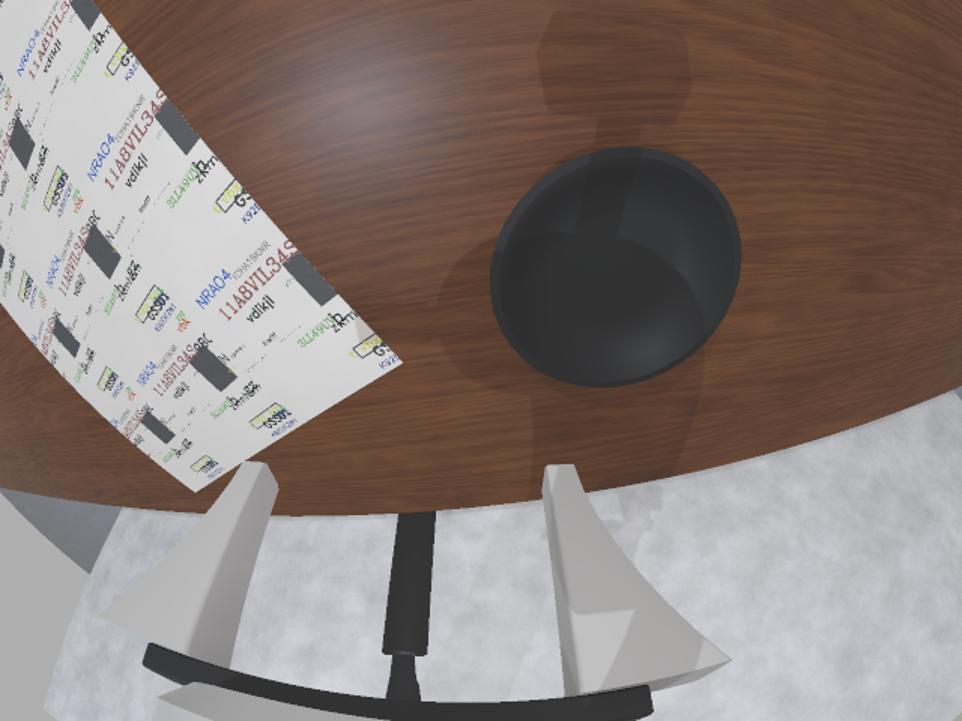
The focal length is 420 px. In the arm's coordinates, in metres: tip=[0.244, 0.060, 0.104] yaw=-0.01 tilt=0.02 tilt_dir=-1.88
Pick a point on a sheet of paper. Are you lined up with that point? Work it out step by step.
Sheet of paper: pixel (155, 259)
Going straight down, the gripper lands at: (427, 316)
Error right in the image: about -0.120 m
Error up in the image: about 0.037 m
Image right, in the arm's axes = (cos(yaw), sin(yaw)) = (cos(-0.01), sin(-0.01)) = (1.000, -0.010)
Image up, in the arm's axes = (-sin(yaw), cos(yaw)) = (0.010, 1.000)
Move = error right * image right + error up * image up = -0.120 * (1.000, -0.010) + 0.037 * (0.010, 1.000) = (-0.120, 0.038) m
New position = tip + move = (0.244, 0.060) + (-0.120, 0.038) = (0.124, 0.098) m
Distance to move = sqrt((-0.120)^2 + 0.038^2) = 0.126 m
Lined up (within 0.02 m)? 0.126 >= 0.02, so no
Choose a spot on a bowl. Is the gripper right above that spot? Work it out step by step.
Bowl: pixel (615, 268)
Going straight down, the gripper lands at: (427, 316)
Error right in the image: about 0.071 m
Error up in the image: about 0.022 m
Image right, in the arm's axes = (cos(yaw), sin(yaw)) = (cos(-0.01), sin(-0.01)) = (1.000, -0.010)
Image up, in the arm's axes = (-sin(yaw), cos(yaw)) = (0.010, 1.000)
Move = error right * image right + error up * image up = 0.071 * (1.000, -0.010) + 0.022 * (0.010, 1.000) = (0.071, 0.021) m
New position = tip + move = (0.244, 0.060) + (0.071, 0.021) = (0.315, 0.081) m
Distance to move = sqrt(0.071^2 + 0.021^2) = 0.074 m
Lined up (within 0.02 m)? 0.074 >= 0.02, so no
